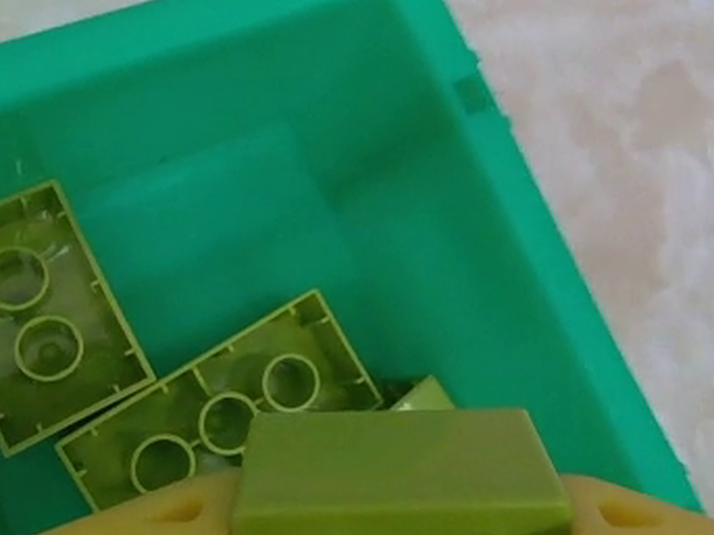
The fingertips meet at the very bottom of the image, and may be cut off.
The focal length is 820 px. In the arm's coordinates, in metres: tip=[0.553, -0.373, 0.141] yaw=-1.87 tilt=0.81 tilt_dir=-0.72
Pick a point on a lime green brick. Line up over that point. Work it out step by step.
Lime green brick: pixel (398, 486)
Spot straight below the gripper: (401, 516)
Offset right in the picture ≈ -0.008 m
Offset up in the picture ≈ 0.004 m
Picture right, in the arm's axes = (cos(yaw), sin(yaw)) = (cos(-1.87), sin(-1.87)) = (-0.295, -0.956)
Picture up, in the arm's axes = (-sin(yaw), cos(yaw)) = (0.956, -0.295)
Move = offset right · picture right + offset up · picture up = -0.008 · (-0.295, -0.956) + 0.004 · (0.956, -0.295) = (0.006, 0.006) m
Target = tip + move = (0.553, -0.373) + (0.006, 0.006) = (0.559, -0.367) m
Length of the move = √(0.006² + 0.006²) = 0.008 m
Lined up to begin with (within 0.02 m)? 0.008 < 0.02, so yes
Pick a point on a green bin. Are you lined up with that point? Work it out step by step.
Green bin: pixel (558, 304)
Spot straight below the gripper: (401, 516)
Offset right in the picture ≈ 0.045 m
Offset up in the picture ≈ 0.033 m
Picture right, in the arm's axes = (cos(yaw), sin(yaw)) = (cos(-1.87), sin(-1.87)) = (-0.295, -0.956)
Picture up, in the arm's axes = (-sin(yaw), cos(yaw)) = (0.956, -0.295)
Move = offset right · picture right + offset up · picture up = 0.045 · (-0.295, -0.956) + 0.033 · (0.956, -0.295) = (0.018, -0.053) m
Target = tip + move = (0.553, -0.373) + (0.018, -0.053) = (0.571, -0.426) m
Length of the move = √(0.018² + (-0.053)²) = 0.056 m
Lined up (within 0.02 m)? 0.056 ≥ 0.02, so no
